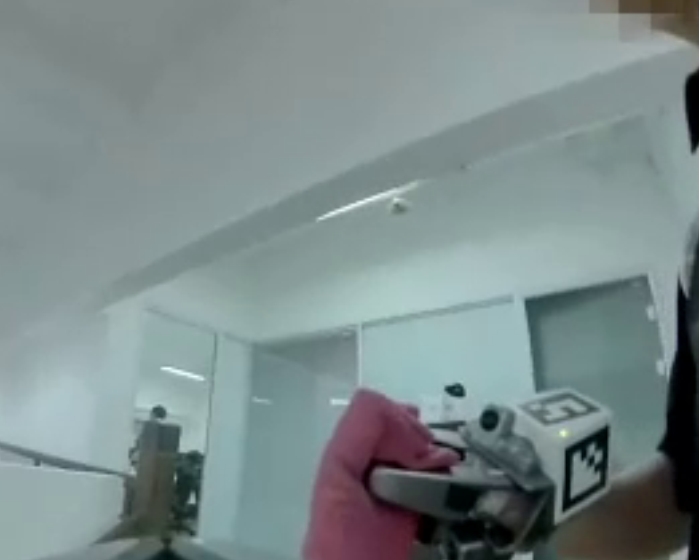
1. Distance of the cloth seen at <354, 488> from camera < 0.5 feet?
No.
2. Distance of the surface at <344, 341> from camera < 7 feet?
No.
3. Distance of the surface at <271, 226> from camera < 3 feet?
No.
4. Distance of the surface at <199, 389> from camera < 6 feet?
No.
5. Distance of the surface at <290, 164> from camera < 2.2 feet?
No.
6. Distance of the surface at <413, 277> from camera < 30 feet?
Yes.
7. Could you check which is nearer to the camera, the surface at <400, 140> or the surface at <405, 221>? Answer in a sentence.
Looking at the surface at <400, 140> and the surface at <405, 221>, the camera sits closer to the surface at <400, 140>.
